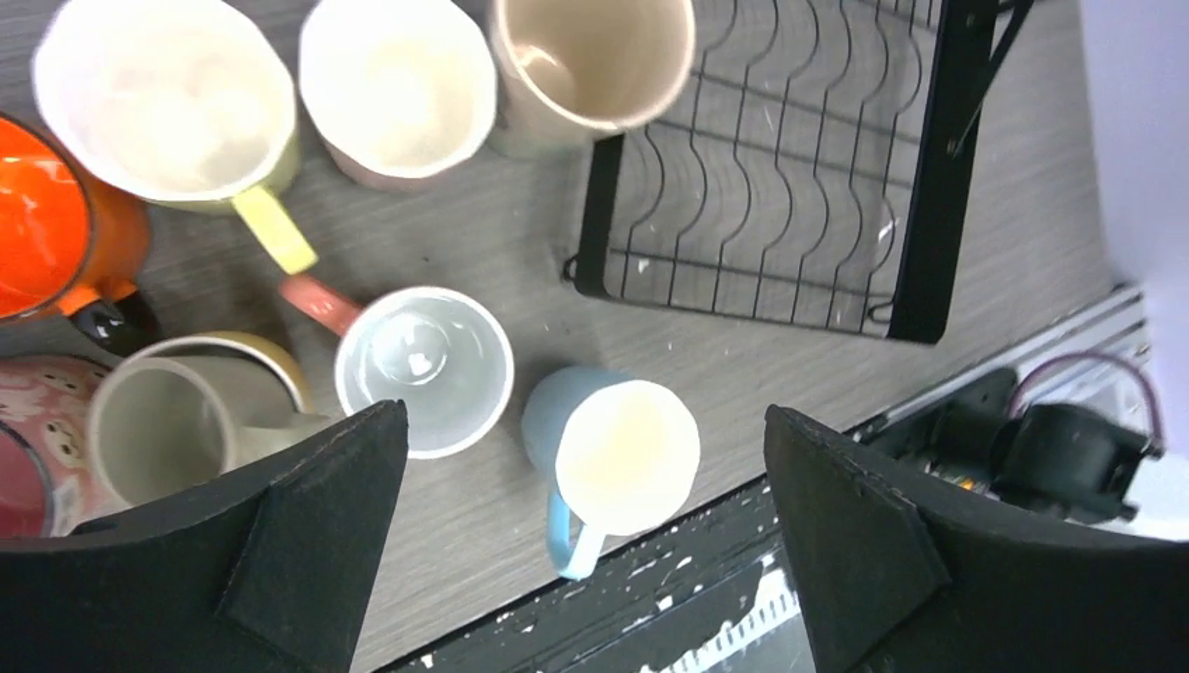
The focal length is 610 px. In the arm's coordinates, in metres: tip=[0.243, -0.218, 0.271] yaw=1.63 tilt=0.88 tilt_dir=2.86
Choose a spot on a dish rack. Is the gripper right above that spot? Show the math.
Dish rack: pixel (774, 213)
Going straight down, the gripper lands at: (450, 353)
Gap right in the picture ≈ 0.254 m
Gap up in the picture ≈ 0.098 m
Picture right, in the arm's axes = (cos(yaw), sin(yaw)) = (cos(1.63), sin(1.63)) = (-0.059, 0.998)
Picture up, in the arm's axes = (-sin(yaw), cos(yaw)) = (-0.998, -0.059)
Move = gap right × picture right + gap up × picture up = 0.254 × (-0.059, 0.998) + 0.098 × (-0.998, -0.059) = (-0.113, 0.248) m
Target = tip + move = (0.243, -0.218) + (-0.113, 0.248) = (0.130, 0.030) m
Length of the move = √((-0.113)² + 0.248²) = 0.273 m
Lined up (within 0.02 m)? 0.273 ≥ 0.02, so no
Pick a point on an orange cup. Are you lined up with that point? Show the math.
Orange cup: pixel (72, 220)
Going straight down, the gripper lands at: (450, 353)
Gap right in the picture ≈ -0.183 m
Gap up in the picture ≈ 0.071 m
Picture right, in the arm's axes = (cos(yaw), sin(yaw)) = (cos(1.63), sin(1.63)) = (-0.059, 0.998)
Picture up, in the arm's axes = (-sin(yaw), cos(yaw)) = (-0.998, -0.059)
Move = gap right × picture right + gap up × picture up = -0.183 × (-0.059, 0.998) + 0.071 × (-0.998, -0.059) = (-0.060, -0.187) m
Target = tip + move = (0.243, -0.218) + (-0.060, -0.187) = (0.183, -0.405) m
Length of the move = √((-0.060)² + (-0.187)²) = 0.196 m
Lined up (within 0.02 m)? 0.196 ≥ 0.02, so no
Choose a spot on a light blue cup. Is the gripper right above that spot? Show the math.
Light blue cup: pixel (609, 426)
Going straight down, the gripper lands at: (450, 353)
Gap right in the picture ≈ 0.072 m
Gap up in the picture ≈ -0.036 m
Picture right, in the arm's axes = (cos(yaw), sin(yaw)) = (cos(1.63), sin(1.63)) = (-0.059, 0.998)
Picture up, in the arm's axes = (-sin(yaw), cos(yaw)) = (-0.998, -0.059)
Move = gap right × picture right + gap up × picture up = 0.072 × (-0.059, 0.998) + (-0.036) × (-0.998, -0.059) = (0.032, 0.074) m
Target = tip + move = (0.243, -0.218) + (0.032, 0.074) = (0.275, -0.144) m
Length of the move = √(0.032² + 0.074²) = 0.081 m
Lined up (within 0.02 m)? 0.081 ≥ 0.02, so no
